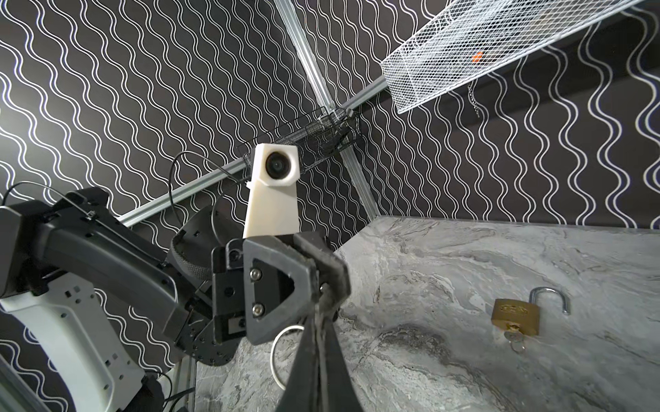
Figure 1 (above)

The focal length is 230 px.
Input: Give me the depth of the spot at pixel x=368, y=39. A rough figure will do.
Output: Relative to the camera, the spot at pixel x=368, y=39 sits at a depth of 630 millimetres.
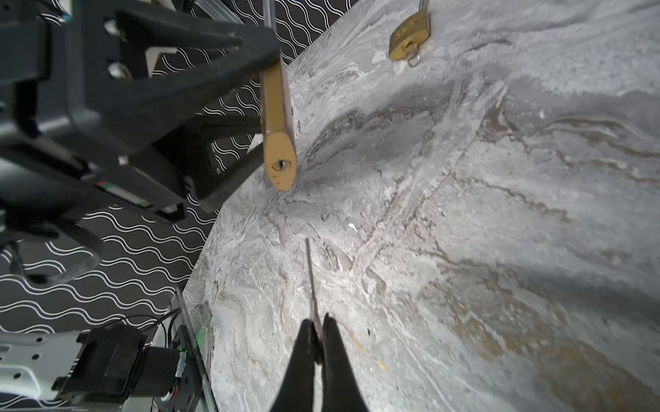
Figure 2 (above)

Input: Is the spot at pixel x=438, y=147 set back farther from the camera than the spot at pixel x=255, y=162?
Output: yes
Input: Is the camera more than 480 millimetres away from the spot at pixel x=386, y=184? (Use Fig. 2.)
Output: no
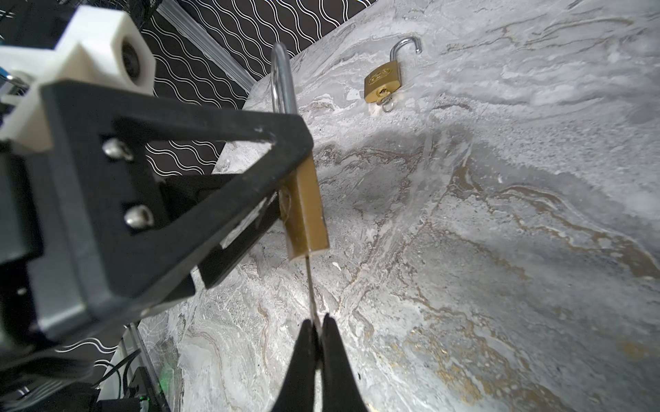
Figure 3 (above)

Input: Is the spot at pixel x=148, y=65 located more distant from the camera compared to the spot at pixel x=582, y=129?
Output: no
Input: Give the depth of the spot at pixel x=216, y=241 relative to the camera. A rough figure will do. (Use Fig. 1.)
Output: The scene depth at the spot at pixel x=216, y=241 is 236 millimetres.
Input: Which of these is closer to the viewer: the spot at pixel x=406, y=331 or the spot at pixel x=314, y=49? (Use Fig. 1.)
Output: Comparing the spot at pixel x=406, y=331 and the spot at pixel x=314, y=49, the smaller distance from the camera belongs to the spot at pixel x=406, y=331.
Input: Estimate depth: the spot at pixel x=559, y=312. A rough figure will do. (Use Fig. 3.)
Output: The scene depth at the spot at pixel x=559, y=312 is 132 millimetres.
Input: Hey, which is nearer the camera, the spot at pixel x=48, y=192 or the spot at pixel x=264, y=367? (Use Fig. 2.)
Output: Of the spot at pixel x=48, y=192 and the spot at pixel x=264, y=367, nearest the camera position is the spot at pixel x=48, y=192.
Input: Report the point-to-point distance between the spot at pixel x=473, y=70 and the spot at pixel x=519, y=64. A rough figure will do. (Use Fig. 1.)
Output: The distance from the spot at pixel x=473, y=70 to the spot at pixel x=519, y=64 is 150 millimetres.
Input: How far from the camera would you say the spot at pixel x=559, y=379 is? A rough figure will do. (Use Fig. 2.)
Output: Looking through the camera, the spot at pixel x=559, y=379 is about 103 millimetres away.
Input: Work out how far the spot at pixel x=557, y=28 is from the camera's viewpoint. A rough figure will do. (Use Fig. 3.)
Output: The spot at pixel x=557, y=28 is at a depth of 198 millimetres.
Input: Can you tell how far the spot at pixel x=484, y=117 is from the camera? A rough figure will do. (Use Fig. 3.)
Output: The spot at pixel x=484, y=117 lies at roughly 207 millimetres from the camera.
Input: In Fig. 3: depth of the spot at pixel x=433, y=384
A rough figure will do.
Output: The camera sees the spot at pixel x=433, y=384 at a depth of 155 millimetres.
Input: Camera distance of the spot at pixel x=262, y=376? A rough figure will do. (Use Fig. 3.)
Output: The camera sees the spot at pixel x=262, y=376 at a depth of 249 millimetres.
